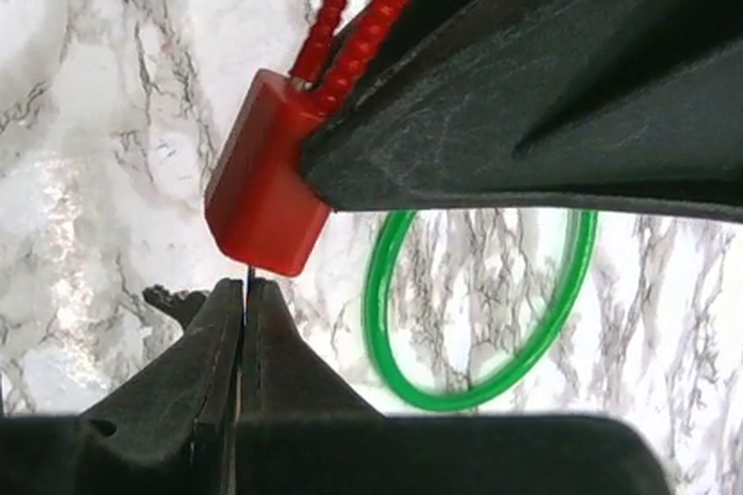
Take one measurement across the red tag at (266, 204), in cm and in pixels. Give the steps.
Real size: about 3.1 cm
Edge pixels: (242, 260), (310, 104)
Size in the image = sqrt((310 - 242)^2 + (260 - 104)^2) = 170 px
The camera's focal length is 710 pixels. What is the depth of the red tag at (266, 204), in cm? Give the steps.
Distance = focal length * real size / size in the image = 710 * 3.1 / 170 = 12.9 cm
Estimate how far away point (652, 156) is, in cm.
11.8
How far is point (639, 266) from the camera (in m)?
0.570
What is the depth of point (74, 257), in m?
0.338
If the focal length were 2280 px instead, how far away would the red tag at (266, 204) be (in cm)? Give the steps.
Distance = focal length * real size / size in the image = 2280 * 3.1 / 170 = 41.6 cm
